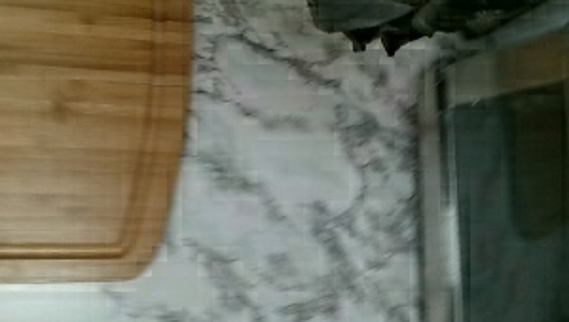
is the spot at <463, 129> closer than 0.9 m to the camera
yes
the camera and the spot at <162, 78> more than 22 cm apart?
yes
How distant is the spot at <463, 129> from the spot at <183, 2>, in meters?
approximately 0.210 m
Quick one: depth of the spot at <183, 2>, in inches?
approximately 15.5 in
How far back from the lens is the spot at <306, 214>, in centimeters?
approximately 42.6 cm
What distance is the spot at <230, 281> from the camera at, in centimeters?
approximately 40.7 cm
